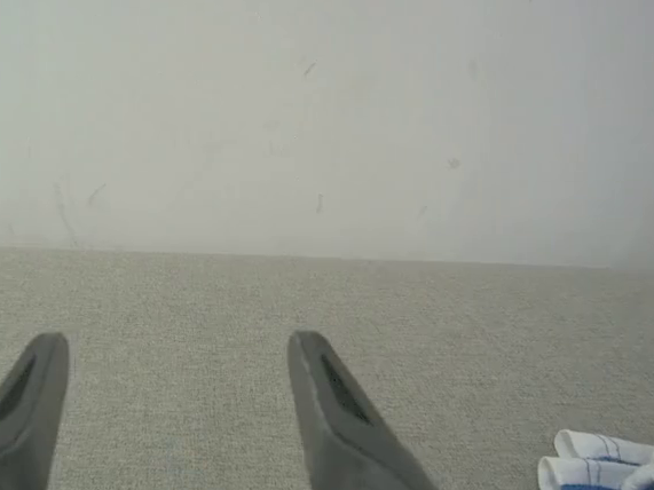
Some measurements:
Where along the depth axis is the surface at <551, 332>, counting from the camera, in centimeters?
38.1

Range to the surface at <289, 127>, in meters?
0.549

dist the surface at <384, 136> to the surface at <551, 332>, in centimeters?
26.0

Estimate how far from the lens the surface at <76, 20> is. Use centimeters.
46.7

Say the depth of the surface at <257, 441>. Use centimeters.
24.8

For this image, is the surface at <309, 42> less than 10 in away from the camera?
no

